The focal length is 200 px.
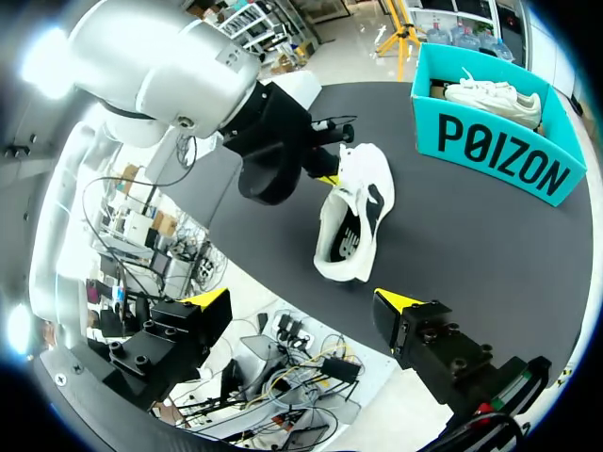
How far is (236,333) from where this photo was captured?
1353mm

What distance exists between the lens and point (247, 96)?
139 millimetres

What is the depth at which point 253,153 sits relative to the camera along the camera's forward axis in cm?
19.6

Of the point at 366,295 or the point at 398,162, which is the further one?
the point at 398,162

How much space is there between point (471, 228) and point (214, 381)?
2.127m

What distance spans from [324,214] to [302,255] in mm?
137

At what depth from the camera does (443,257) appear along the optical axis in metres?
0.290

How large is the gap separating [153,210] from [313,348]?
4063 mm

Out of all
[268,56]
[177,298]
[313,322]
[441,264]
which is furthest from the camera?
[268,56]

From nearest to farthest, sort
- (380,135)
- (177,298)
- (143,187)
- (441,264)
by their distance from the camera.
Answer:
1. (441,264)
2. (380,135)
3. (177,298)
4. (143,187)

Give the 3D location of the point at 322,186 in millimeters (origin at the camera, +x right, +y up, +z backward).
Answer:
(46, 85, -471)

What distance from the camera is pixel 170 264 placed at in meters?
1.596

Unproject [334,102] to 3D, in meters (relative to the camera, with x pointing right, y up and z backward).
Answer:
(0.101, 0.395, -0.566)

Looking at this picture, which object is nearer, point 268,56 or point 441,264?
point 441,264

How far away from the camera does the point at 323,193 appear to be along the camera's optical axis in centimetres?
46.3

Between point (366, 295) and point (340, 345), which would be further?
point (340, 345)

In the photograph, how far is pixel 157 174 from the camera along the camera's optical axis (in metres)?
1.422

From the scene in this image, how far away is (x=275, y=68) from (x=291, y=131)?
11.241ft

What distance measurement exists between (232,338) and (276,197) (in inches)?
63.59

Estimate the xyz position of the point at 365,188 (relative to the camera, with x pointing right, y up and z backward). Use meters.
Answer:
(0.105, 0.057, -0.325)

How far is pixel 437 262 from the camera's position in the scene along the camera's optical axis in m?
0.293

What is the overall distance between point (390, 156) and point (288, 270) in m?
0.348

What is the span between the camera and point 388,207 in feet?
1.185
